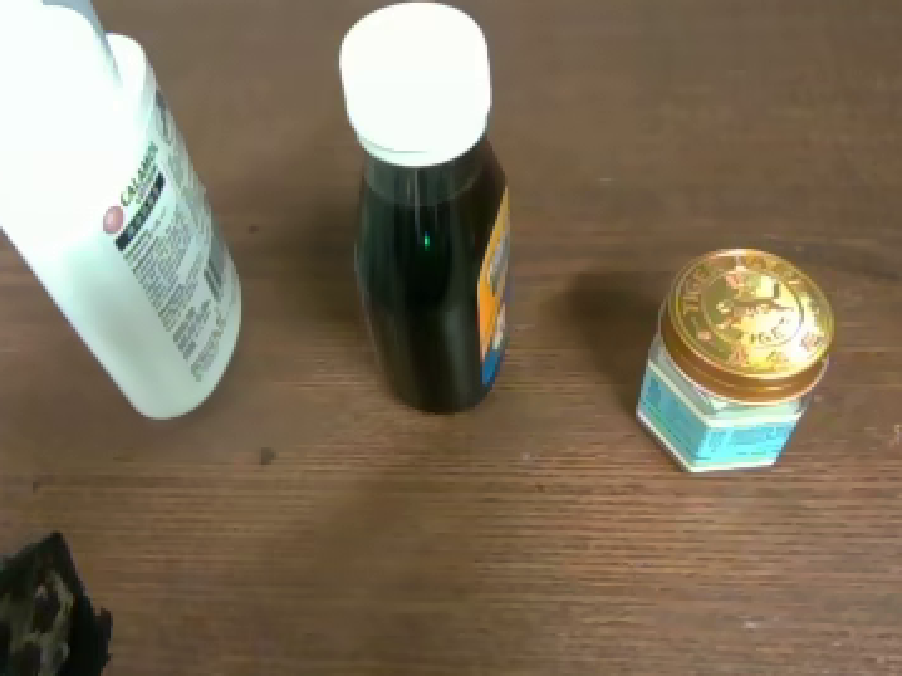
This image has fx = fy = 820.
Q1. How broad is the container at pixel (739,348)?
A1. roughly 3.8 centimetres

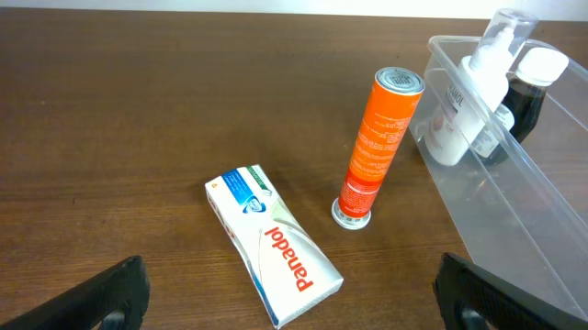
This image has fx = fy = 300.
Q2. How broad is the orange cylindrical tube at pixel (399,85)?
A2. roughly 2.6 centimetres

